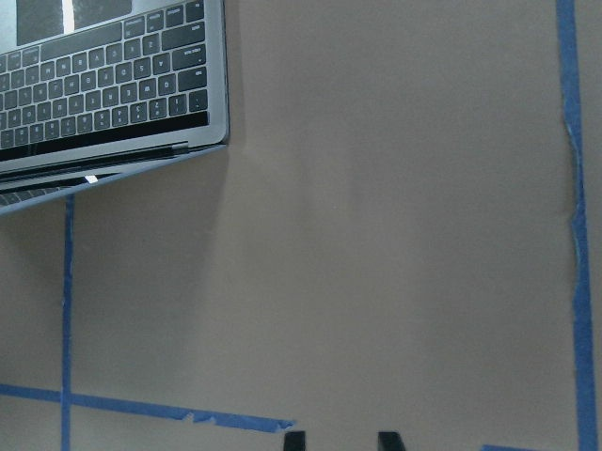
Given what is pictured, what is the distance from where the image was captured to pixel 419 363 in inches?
11.23

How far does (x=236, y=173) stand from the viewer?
1.105 feet

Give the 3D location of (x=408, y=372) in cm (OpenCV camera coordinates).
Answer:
(7.0, 9.8, 28.7)

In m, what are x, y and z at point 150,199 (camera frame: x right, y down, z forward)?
(-0.126, -0.020, 0.362)

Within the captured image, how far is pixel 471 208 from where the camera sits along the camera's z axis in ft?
0.92

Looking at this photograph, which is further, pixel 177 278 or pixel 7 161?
pixel 7 161

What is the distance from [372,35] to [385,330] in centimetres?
20.6

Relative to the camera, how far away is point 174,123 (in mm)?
348

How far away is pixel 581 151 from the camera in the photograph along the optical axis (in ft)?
0.86

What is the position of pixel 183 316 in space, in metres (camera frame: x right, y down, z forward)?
(-0.094, 0.073, 0.346)

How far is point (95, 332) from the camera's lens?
374 millimetres

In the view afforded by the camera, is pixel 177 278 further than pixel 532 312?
Yes

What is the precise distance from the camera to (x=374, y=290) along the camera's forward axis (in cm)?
29.7

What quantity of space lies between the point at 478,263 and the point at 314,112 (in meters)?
0.15

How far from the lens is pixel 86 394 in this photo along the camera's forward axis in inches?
14.72

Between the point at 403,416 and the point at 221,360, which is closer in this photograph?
the point at 403,416

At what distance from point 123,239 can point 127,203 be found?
31mm

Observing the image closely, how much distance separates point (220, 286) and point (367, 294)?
0.375 feet

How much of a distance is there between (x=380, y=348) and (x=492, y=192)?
0.412ft

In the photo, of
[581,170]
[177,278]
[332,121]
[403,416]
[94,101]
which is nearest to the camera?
[581,170]

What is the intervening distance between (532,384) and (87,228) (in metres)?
0.36

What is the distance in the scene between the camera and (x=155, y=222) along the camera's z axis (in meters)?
0.36

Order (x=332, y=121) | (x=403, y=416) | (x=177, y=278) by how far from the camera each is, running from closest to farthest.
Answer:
1. (x=403, y=416)
2. (x=332, y=121)
3. (x=177, y=278)
